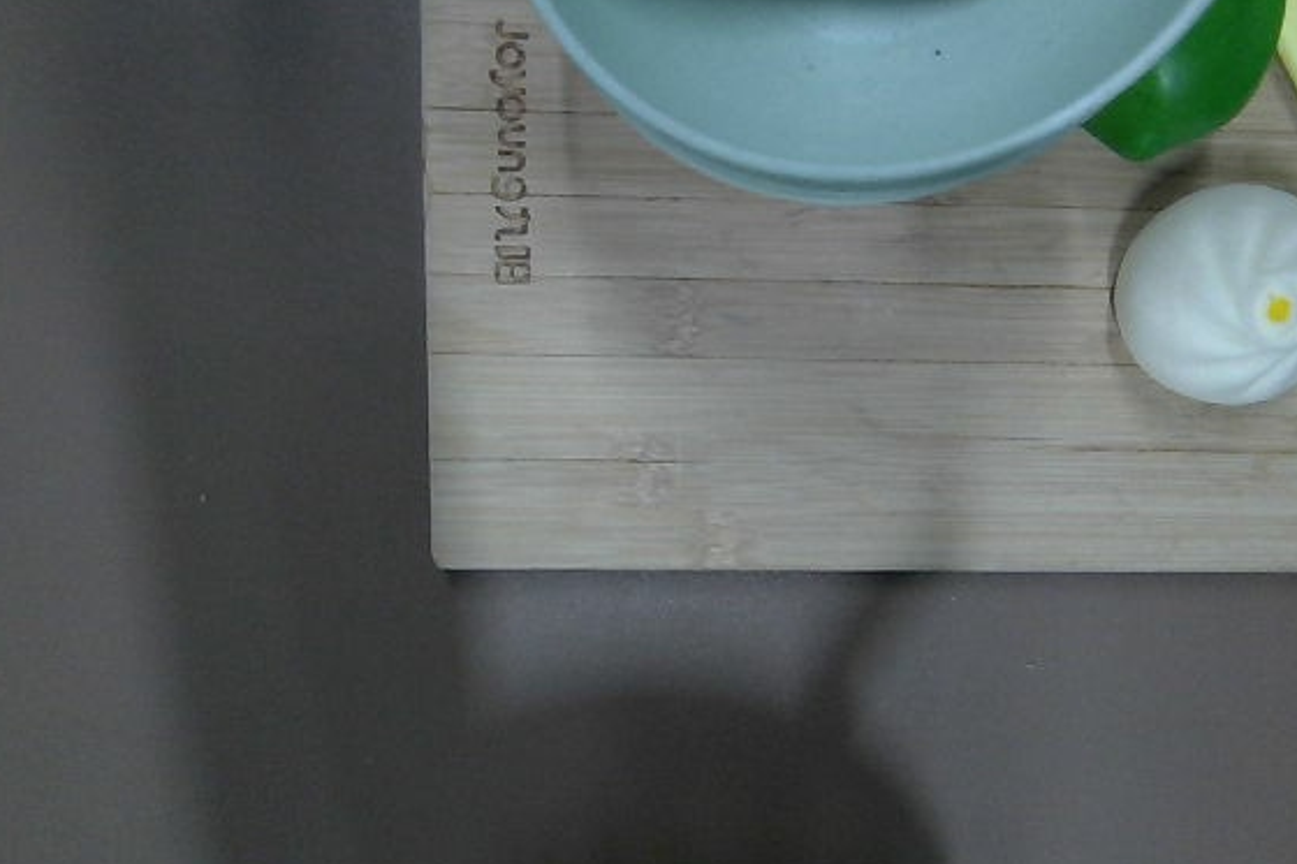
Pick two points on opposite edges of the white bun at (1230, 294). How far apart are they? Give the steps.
Actual size ~ 5.9 cm
Endpoints: (1204, 402), (1258, 184)
Size in pixels = sqrt((1258 - 1204)**2 + (402 - 184)**2) = 225 px
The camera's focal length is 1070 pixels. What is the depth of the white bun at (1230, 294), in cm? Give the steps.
Depth = focal length * actual size / size in pixels = 1070 * 5.9 / 225 = 28.1 cm
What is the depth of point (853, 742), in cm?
33.7
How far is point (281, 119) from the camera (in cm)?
29.9
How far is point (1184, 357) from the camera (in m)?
0.28
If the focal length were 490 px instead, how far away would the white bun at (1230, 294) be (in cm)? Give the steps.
Depth = focal length * actual size / size in pixels = 490 * 5.9 / 225 = 12.8 cm
